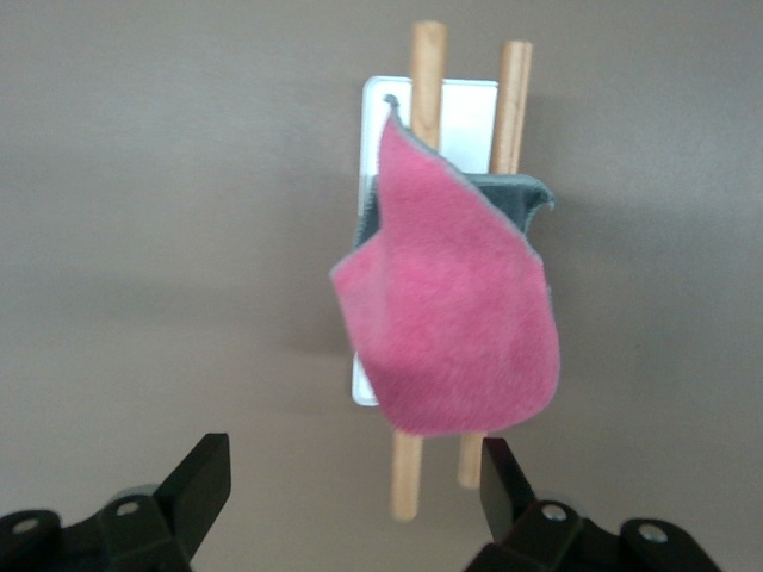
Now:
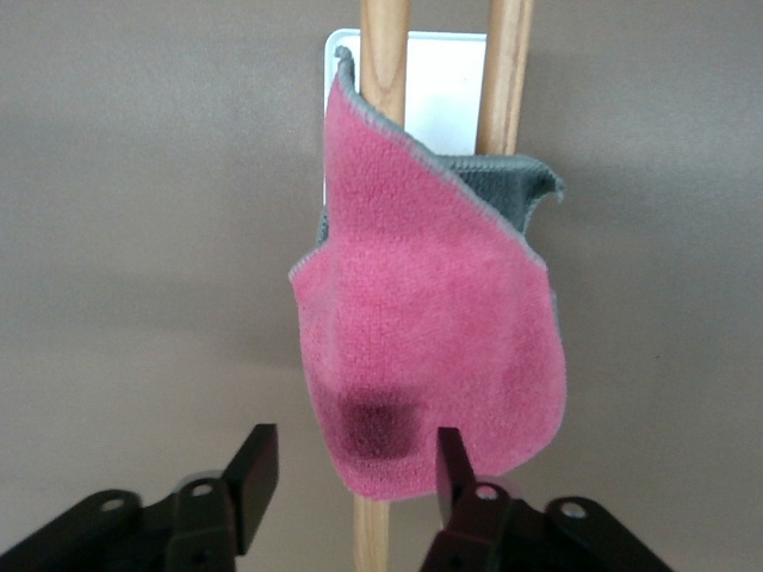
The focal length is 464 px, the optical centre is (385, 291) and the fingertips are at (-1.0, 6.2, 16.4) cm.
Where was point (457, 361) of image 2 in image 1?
[475, 328]
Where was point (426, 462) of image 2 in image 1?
[451, 407]
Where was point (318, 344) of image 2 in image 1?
[365, 320]
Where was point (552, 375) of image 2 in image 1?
[548, 348]
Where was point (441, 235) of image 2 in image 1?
[466, 230]
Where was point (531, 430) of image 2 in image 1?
[531, 390]
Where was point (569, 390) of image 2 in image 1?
[562, 364]
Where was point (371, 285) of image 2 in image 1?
[416, 265]
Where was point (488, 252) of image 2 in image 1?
[498, 244]
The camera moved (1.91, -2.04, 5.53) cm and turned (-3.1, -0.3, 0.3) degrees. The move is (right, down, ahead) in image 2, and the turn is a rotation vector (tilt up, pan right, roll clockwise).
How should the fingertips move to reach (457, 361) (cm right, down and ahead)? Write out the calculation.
In image 1: (475, 328)
Lens distortion: small
Without the rotation = (475, 328) rotated by (3.1, 0.3, -0.3) degrees = (477, 302)
Disparity in y = 302 - 361 = -59 px
Pixels from centre = 302 - 291 = 11 px
Depth = (focal length * move down - pixels from centre * move ahead) / disparity = (464 * (-2.04) - 11 * 5.53) / (-59) = (-946.56 - 60.83) / (-59) = -1007.39 / (-59) = 17.1 cm
Right of the camera = (x - centre x) * depth / focal length = (457 - 385) * 17.1 / 464 = 2.7 cm
Down from the camera = (y - centre y) * depth / focal length = (361 - 291) * 17.1 / 464 = 2.6 cm
From the fingertips = (right, down, depth) - fingertips = (2.7, 2.6, 17.1) - (-1.0, 6.2, 16.4) = (3.7, -3.6, 0.7) cm
Would closing now pinch that exact spot? no
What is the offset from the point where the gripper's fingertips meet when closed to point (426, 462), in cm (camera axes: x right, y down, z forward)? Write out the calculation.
In image 1: (451, 407)
Lens distortion: small
Without the rotation = (451, 407) rotated by (3.1, 0.3, -0.3) degrees = (453, 380)
Disparity in y = 380 - 462 = -82 px
Pixels from centre = 380 - 291 = 89 px
Depth = (focal length * move down - pixels from centre * move ahead) / disparity = (464 * (-2.04) - 89 * 5.53) / (-82) = (-946.56 - 492.17) / (-82) = -1438.73 / (-82) = 17.5 cm
Right of the camera = (x - centre x) * depth / focal length = (426 - 385) * 17.5 / 464 = 1.5 cm
Down from the camera = (y - centre y) * depth / focal length = (462 - 291) * 17.5 / 464 = 6.4 cm
From the fingertips = (right, down, depth) - fingertips = (1.5, 6.4, 17.5) - (-1.0, 6.2, 16.4) = (2.5, 0.2, 1.1) cm
Would closing now pinch that exact spot? maybe
